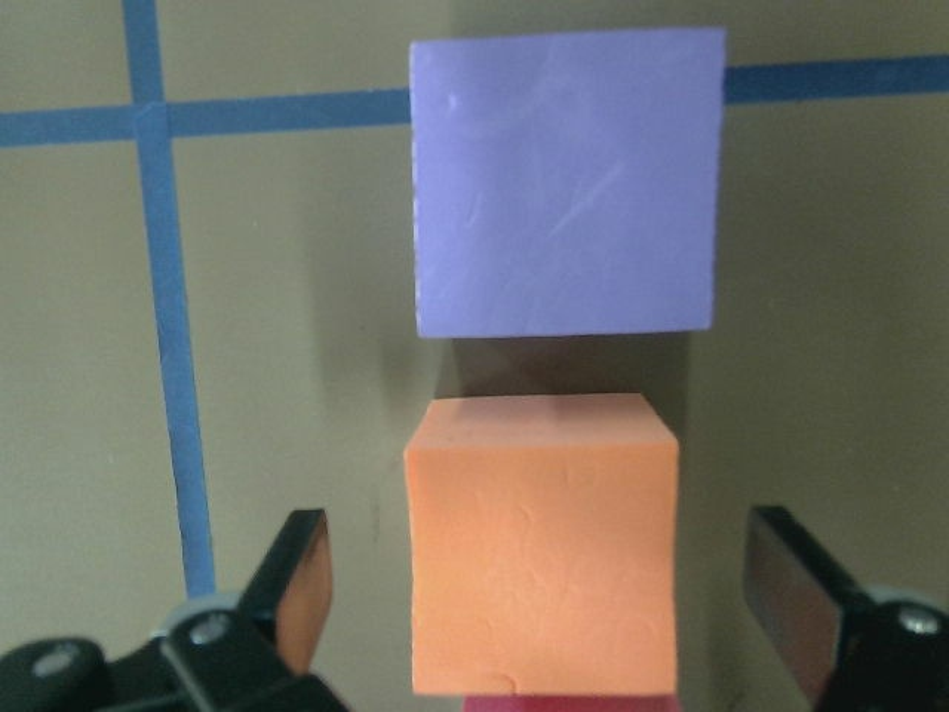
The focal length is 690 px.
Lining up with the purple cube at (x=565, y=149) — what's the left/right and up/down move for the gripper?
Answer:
Right 0.4 centimetres, up 8.2 centimetres.
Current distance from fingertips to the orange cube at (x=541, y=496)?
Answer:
1.0 centimetres.
